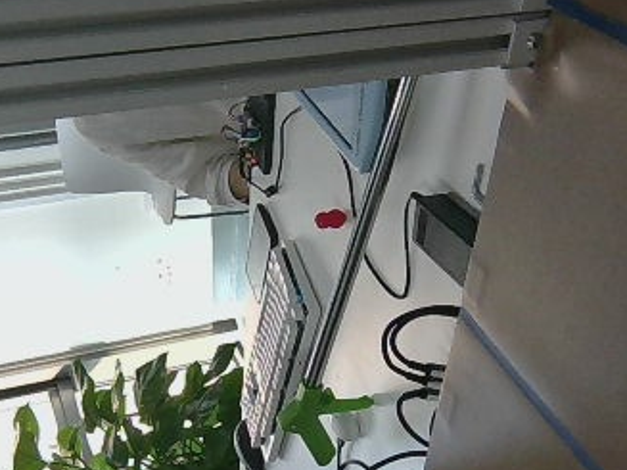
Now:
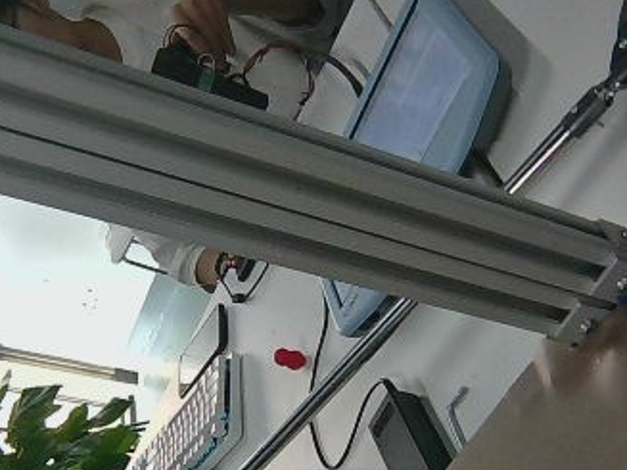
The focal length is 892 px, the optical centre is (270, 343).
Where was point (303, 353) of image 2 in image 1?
[341, 210]
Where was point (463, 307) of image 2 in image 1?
[411, 69]
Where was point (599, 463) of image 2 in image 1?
[588, 156]
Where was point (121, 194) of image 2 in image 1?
[73, 87]
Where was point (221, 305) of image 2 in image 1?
[259, 205]
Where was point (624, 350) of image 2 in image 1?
[572, 46]
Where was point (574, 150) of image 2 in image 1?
out of view
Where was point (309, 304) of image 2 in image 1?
[329, 163]
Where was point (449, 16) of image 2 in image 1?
out of view
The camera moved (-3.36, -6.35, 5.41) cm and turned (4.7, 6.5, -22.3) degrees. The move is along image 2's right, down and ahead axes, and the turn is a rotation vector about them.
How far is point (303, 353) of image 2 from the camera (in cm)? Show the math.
In image 1: (341, 210)
Lens distortion: small
Without the rotation = (341, 210) rotated by (-4.7, -6.5, 22.3) degrees = (273, 300)
Disparity in y = 300 − 353 = -53 px
Pixels from centre = 300 − 343 = -43 px
Depth = (focal length × move down − pixels from centre × move ahead) / disparity = (892 × (-6.35) − (-43) × 5.41) / (-53) = (-5664.2 − (-232.63)) / (-53) = -5431.57 / (-53) = 102.5 cm
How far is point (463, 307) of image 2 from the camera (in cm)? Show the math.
In image 1: (411, 69)
Lens distortion: small
Without the rotation = (411, 69) rotated by (-4.7, -6.5, 22.3) degrees = (385, 201)
Disparity in y = 201 − 307 = -106 px
Pixels from centre = 201 − 343 = -142 px
Depth = (focal length × move down − pixels from centre × move ahead) / disparity = (892 × (-6.35) − (-142) × 5.41) / (-106) = (-5664.2 − (-768.22)) / (-106) = -4895.98 / (-106) = 46.2 cm
